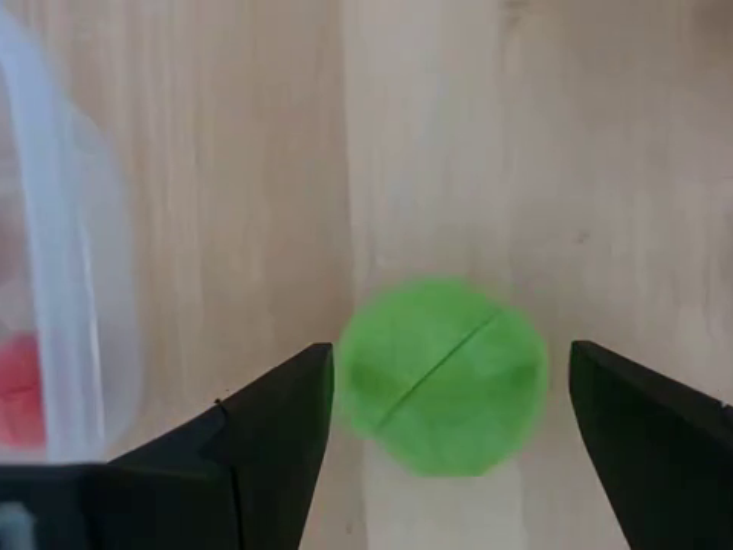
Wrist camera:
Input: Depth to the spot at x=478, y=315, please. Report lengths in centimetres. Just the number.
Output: 12.2
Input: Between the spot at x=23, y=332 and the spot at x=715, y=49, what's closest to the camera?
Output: spot at x=715, y=49
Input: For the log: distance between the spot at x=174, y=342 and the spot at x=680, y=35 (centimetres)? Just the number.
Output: 17.9
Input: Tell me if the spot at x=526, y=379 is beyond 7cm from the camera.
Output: yep
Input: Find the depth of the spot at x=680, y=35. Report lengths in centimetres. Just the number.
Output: 13.9
